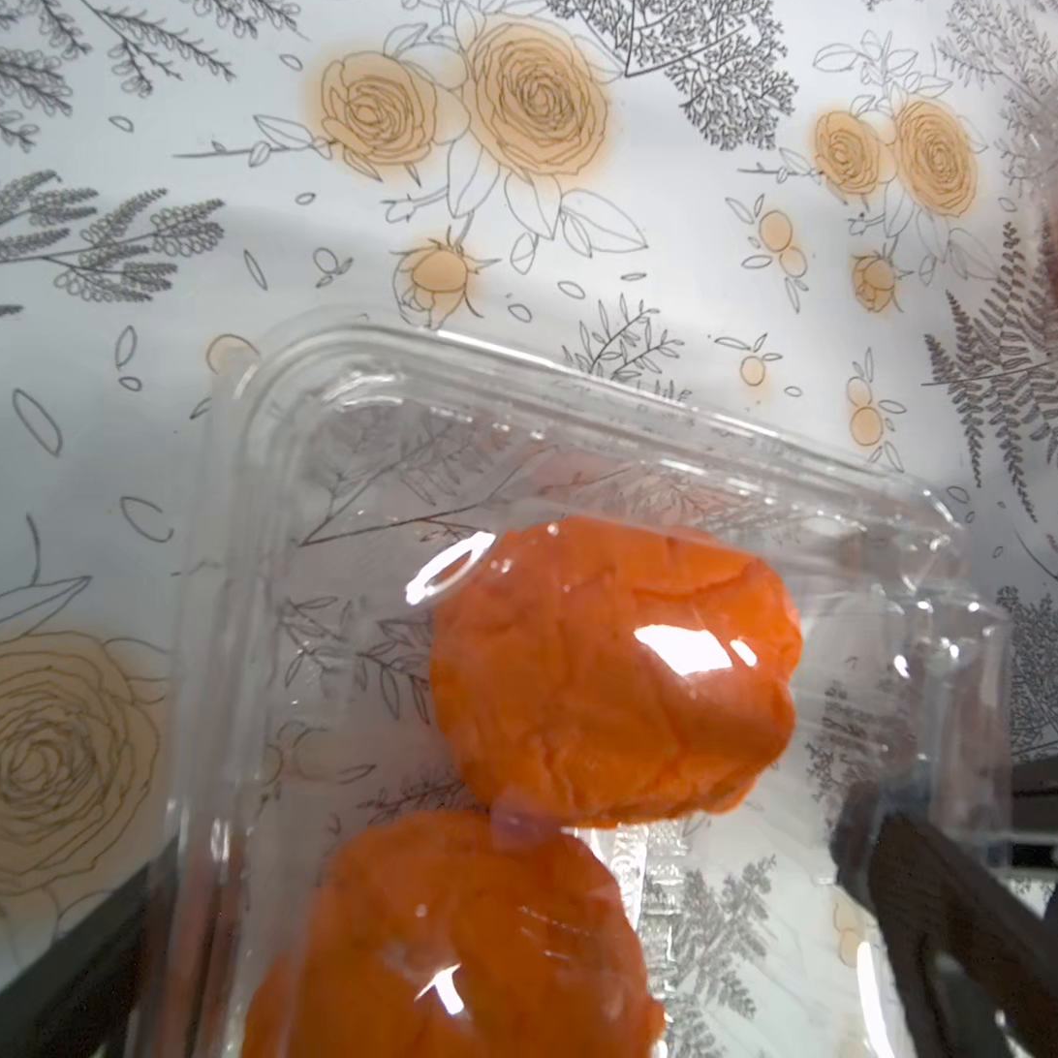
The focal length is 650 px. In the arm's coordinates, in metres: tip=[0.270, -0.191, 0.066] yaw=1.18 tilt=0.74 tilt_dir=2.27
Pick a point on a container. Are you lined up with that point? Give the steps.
Container: pixel (392, 446)
Going straight down, the gripper lands at: (455, 761)
Error right in the picture: about -0.016 m
Error up in the picture: about 0.064 m
Picture right, in the arm's axes = (cos(yaw), sin(yaw)) = (cos(1.18), sin(1.18)) = (0.381, 0.925)
Picture up, in the arm's axes = (-sin(yaw), cos(yaw)) = (-0.925, 0.381)
Move = error right * picture right + error up * picture up = -0.016 * (0.381, 0.925) + 0.064 * (-0.925, 0.381) = (-0.065, 0.010) m
Goal = tip + move = (0.270, -0.191) + (-0.065, 0.010) = (0.205, -0.181) m
Distance to move = sqrt((-0.065)^2 + 0.010^2) = 0.066 m
Lined up (within 0.02 m)? 0.066 >= 0.02, so no
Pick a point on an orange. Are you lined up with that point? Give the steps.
Orange: pixel (470, 950)
Going straight down, the gripper lands at: (455, 761)
Error right in the picture: about -0.008 m (measured parallel to the ground, though from here the point appears right of the landing spot)
Error up in the picture: about -0.016 m
Picture right, in the arm's axes = (cos(yaw), sin(yaw)) = (cos(1.18), sin(1.18)) = (0.381, 0.925)
Picture up, in the arm's axes = (-sin(yaw), cos(yaw)) = (-0.925, 0.381)
Move = error right * picture right + error up * picture up = -0.008 * (0.381, 0.925) + (-0.016) * (-0.925, 0.381) = (0.012, -0.013) m
Goal = tip + move = (0.270, -0.191) + (0.012, -0.013) = (0.282, -0.204) m
Distance to move = sqrt(0.012^2 + (-0.013)^2) = 0.018 m
Lined up (within 0.02 m)? 0.018 < 0.02, so yes
